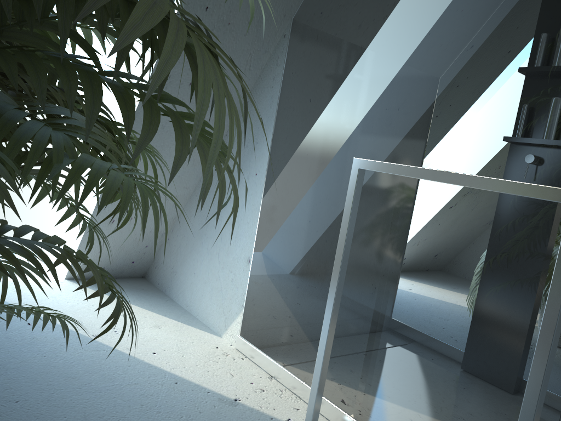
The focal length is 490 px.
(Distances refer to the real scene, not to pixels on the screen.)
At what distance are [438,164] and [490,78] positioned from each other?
10.0 inches

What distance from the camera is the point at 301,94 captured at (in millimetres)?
1829

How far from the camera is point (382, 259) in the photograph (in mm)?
1480

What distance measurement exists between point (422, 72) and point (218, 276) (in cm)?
127

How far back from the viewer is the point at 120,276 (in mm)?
2737

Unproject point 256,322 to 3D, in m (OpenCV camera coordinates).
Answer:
(-0.10, 0.45, 1.96)

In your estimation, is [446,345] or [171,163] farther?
[171,163]

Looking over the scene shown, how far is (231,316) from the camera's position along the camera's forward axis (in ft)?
6.89

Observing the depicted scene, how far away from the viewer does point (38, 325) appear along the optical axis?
1.95m

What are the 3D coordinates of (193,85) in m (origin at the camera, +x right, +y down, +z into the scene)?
(-0.09, -0.13, 0.49)

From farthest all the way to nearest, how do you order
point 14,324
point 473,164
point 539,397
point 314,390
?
point 14,324
point 314,390
point 473,164
point 539,397

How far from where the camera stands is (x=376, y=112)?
154 centimetres

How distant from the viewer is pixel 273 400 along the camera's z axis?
1.67 metres

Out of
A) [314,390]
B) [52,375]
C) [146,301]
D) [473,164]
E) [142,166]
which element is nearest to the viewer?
[473,164]

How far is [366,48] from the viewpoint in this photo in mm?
1583

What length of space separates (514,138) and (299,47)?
0.95 meters

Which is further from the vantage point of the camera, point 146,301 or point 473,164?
point 146,301

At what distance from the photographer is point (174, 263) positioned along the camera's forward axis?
255 centimetres

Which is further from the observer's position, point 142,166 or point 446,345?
point 142,166

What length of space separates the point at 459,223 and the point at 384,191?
0.27 metres

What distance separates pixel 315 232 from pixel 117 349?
2.90 feet

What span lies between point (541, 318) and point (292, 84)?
1194 mm

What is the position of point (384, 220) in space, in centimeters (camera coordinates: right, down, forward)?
(32, 3, 148)
